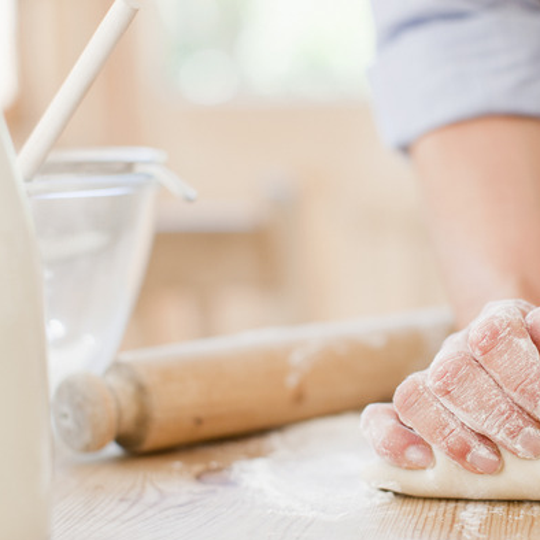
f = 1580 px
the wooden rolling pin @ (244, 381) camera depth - 38 inches
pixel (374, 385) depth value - 41 inches
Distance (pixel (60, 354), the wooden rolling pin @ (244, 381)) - 4 inches
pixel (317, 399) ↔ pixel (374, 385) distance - 2 inches
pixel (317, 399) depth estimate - 40 inches
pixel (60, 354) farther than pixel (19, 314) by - 12 inches
